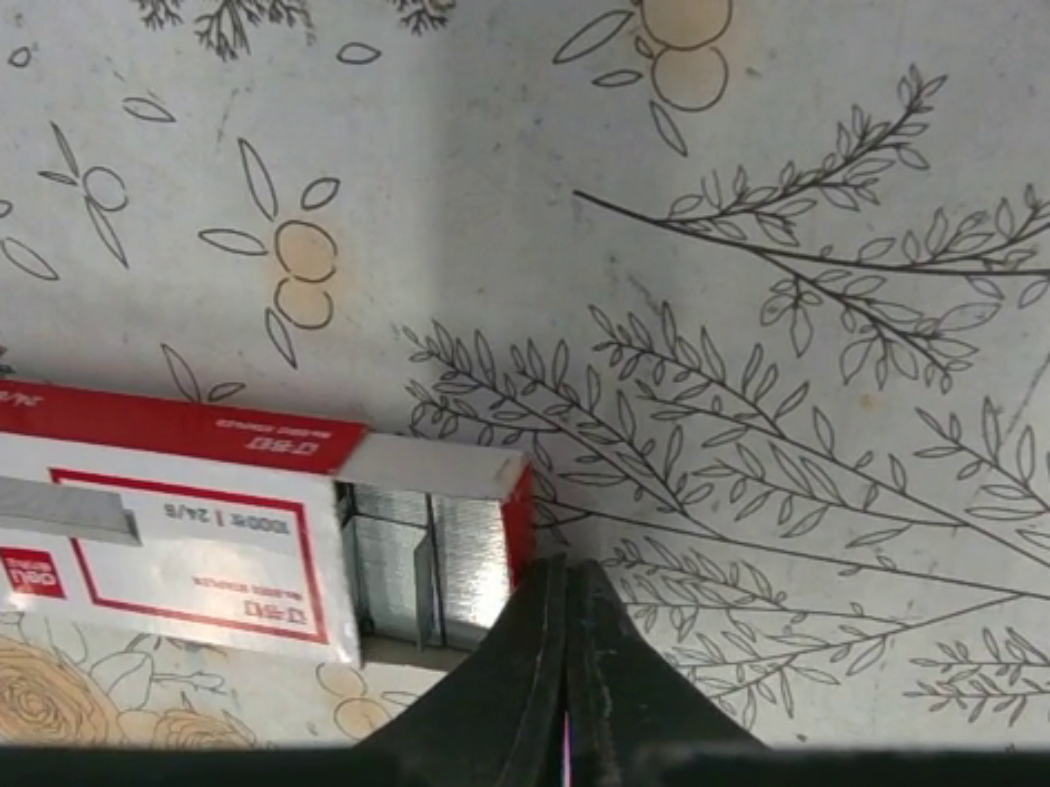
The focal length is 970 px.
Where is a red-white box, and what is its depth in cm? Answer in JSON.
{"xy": [154, 512], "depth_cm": 14.5}
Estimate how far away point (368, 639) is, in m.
0.154
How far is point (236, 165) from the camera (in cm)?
13.1
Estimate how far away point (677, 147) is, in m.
0.115
